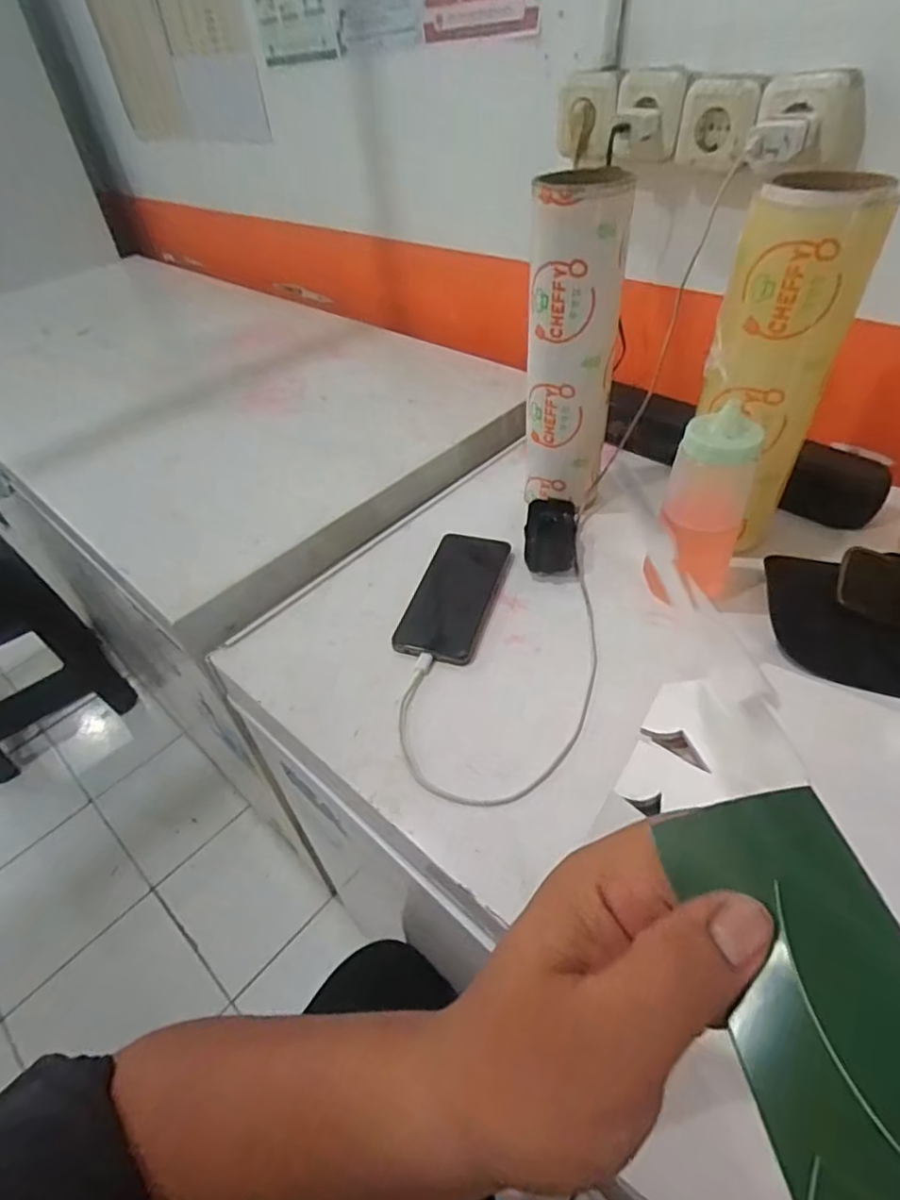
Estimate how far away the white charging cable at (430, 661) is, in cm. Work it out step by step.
Opposite edges: (402, 761), (595, 627)
Actual span parallel to the image plane ~ 20.9 cm
Apparent span = sqrt((595 - 402)**2 + (761 - 627)**2) = 235 px
Focal length ~ 580 px
Depth = focal length * actual span / apparent span = 580 * 20.9 / 235 = 51.6 cm
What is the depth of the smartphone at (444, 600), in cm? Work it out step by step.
Opposite edges: (482, 538), (434, 660)
Actual span parallel to the image plane ~ 13.2 cm
Apparent span = sqrt((482 - 434)**2 + (660 - 538)**2) = 131 px
Depth = focal length * actual span / apparent span = 580 * 13.2 / 131 = 58.4 cm
